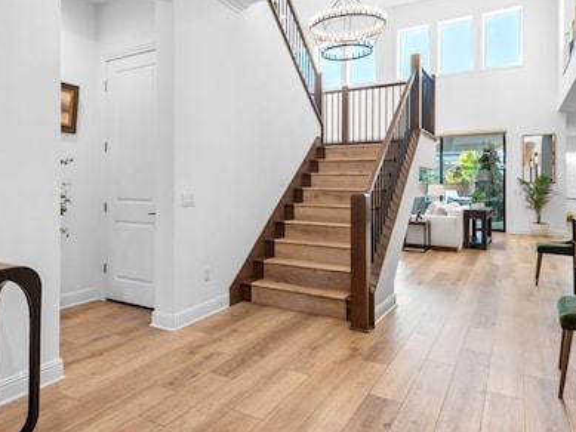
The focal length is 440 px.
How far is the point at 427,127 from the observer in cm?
625

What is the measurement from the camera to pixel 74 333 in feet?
10.8

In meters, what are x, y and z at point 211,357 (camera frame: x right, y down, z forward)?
(-0.53, 0.94, 2.97)

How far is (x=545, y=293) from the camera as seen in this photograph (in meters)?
5.04

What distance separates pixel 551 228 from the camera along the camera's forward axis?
10581 millimetres

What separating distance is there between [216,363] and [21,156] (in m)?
1.73

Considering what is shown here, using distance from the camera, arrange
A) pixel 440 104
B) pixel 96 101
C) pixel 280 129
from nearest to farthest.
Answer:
pixel 96 101
pixel 280 129
pixel 440 104

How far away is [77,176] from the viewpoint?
13.4ft

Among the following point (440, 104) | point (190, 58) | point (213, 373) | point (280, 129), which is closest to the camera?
point (213, 373)

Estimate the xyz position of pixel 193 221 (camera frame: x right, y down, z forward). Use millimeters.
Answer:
(-809, 40, 3663)

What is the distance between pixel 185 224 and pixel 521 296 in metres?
3.52

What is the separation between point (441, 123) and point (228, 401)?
33.7 ft

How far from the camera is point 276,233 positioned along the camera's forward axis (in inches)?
198

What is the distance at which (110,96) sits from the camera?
13.8 feet

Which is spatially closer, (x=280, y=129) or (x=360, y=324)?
(x=360, y=324)

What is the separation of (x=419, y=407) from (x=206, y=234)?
214cm

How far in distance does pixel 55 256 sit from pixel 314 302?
2298 millimetres

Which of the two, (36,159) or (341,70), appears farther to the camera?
(341,70)

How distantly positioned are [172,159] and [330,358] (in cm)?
186

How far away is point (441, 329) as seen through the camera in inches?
148

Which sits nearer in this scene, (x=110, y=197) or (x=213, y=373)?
(x=213, y=373)

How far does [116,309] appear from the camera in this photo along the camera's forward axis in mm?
3996

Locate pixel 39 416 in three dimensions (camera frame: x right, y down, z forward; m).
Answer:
(-1.22, 0.98, 2.09)
